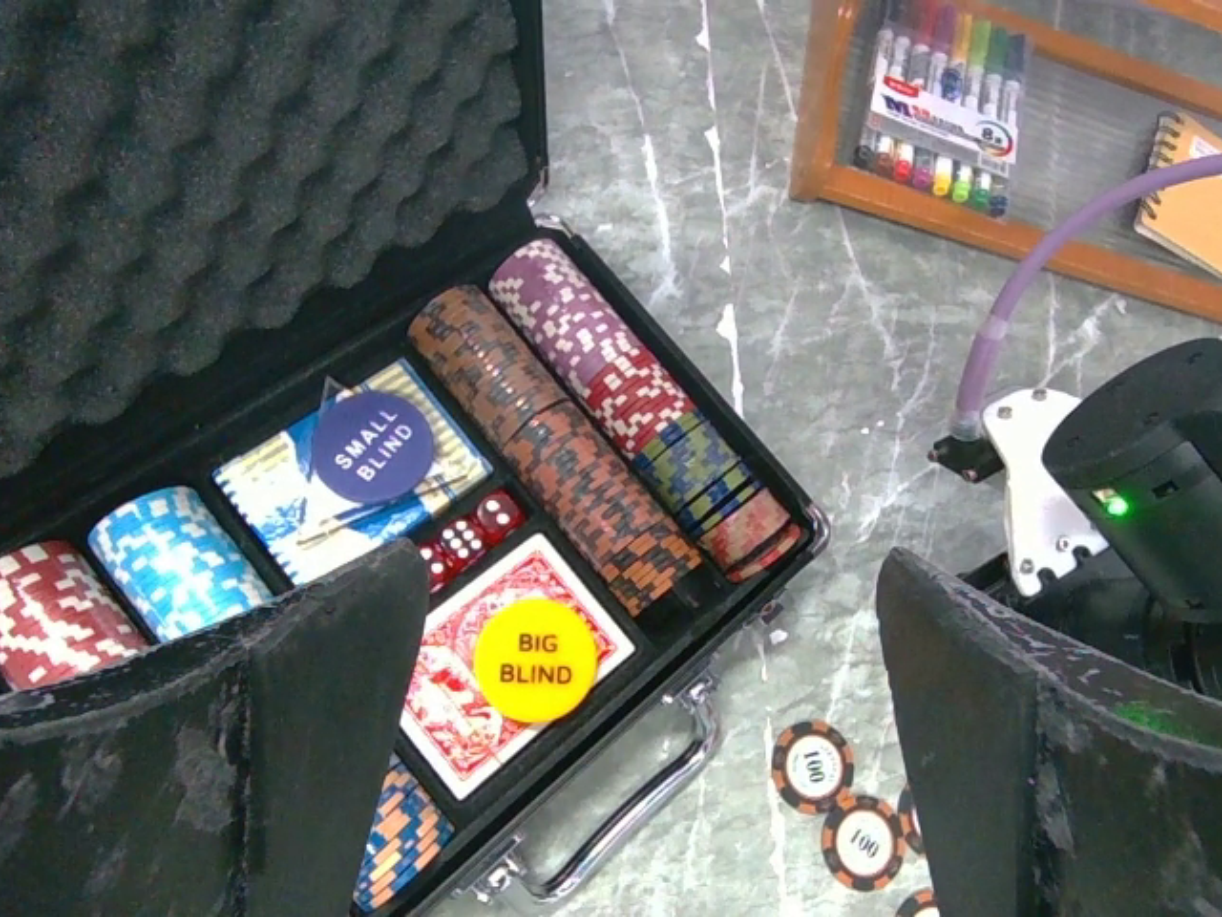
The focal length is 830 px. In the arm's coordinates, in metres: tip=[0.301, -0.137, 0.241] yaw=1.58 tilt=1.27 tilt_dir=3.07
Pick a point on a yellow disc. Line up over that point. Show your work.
Yellow disc: at (535, 640)
Going straight down, the gripper lands at: (541, 681)
Gap right in the picture ≈ -0.004 m
Gap up in the picture ≈ 0.016 m
Picture right, in the arm's axes = (cos(yaw), sin(yaw)) = (cos(1.58), sin(1.58)) = (-0.009, 1.000)
Picture up, in the arm's axes = (-sin(yaw), cos(yaw)) = (-1.000, -0.009)
Move = gap right × picture right + gap up × picture up = -0.004 × (-0.009, 1.000) + 0.016 × (-1.000, -0.009) = (-0.016, -0.004) m
Goal = tip + move = (0.301, -0.137) + (-0.016, -0.004) = (0.285, -0.141) m
Distance to move = √((-0.016)² + (-0.004)²) = 0.016 m
Lined up before the move (within 0.02 m)? 0.016 < 0.02, so yes
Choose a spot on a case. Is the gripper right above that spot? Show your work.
Case: at (243, 170)
Going straight down, the gripper lands at: (541, 681)
Gap right in the picture ≈ -0.123 m
Gap up in the picture ≈ 0.158 m
Picture right, in the arm's axes = (cos(yaw), sin(yaw)) = (cos(1.58), sin(1.58)) = (-0.009, 1.000)
Picture up, in the arm's axes = (-sin(yaw), cos(yaw)) = (-1.000, -0.009)
Move = gap right × picture right + gap up × picture up = -0.123 × (-0.009, 1.000) + 0.158 × (-1.000, -0.009) = (-0.157, -0.124) m
Goal = tip + move = (0.301, -0.137) + (-0.157, -0.124) = (0.144, -0.261) m
Distance to move = √((-0.157)² + (-0.124)²) = 0.200 m
Lined up (within 0.02 m)? 0.200 ≥ 0.02, so no
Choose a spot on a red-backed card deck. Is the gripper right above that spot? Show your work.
Red-backed card deck: at (468, 740)
Going straight down, the gripper lands at: (541, 681)
Gap right in the picture ≈ -0.026 m
Gap up in the picture ≈ -0.022 m
Picture right, in the arm's axes = (cos(yaw), sin(yaw)) = (cos(1.58), sin(1.58)) = (-0.009, 1.000)
Picture up, in the arm's axes = (-sin(yaw), cos(yaw)) = (-1.000, -0.009)
Move = gap right × picture right + gap up × picture up = -0.026 × (-0.009, 1.000) + (-0.022) × (-1.000, -0.009) = (0.022, -0.026) m
Goal = tip + move = (0.301, -0.137) + (0.022, -0.026) = (0.323, -0.163) m
Distance to move = √(0.022² + (-0.026)²) = 0.034 m
Lined up (within 0.02 m)? 0.034 ≥ 0.02, so no
